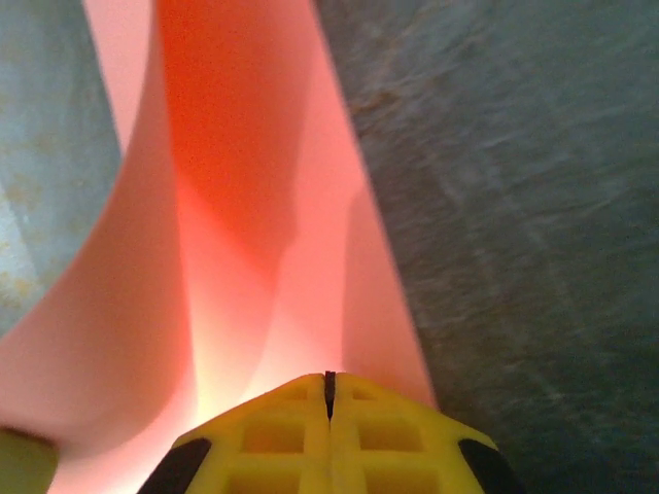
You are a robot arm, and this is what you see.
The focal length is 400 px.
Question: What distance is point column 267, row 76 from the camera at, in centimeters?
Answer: 8.4 centimeters

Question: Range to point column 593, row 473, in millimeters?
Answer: 61 millimeters

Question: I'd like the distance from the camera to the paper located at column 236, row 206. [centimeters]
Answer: 10.3 centimeters

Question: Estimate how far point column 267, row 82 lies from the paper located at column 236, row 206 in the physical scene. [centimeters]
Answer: 3.2 centimeters

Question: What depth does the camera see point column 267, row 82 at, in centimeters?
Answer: 8.4 centimeters

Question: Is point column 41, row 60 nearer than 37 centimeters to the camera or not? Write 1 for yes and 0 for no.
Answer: 1

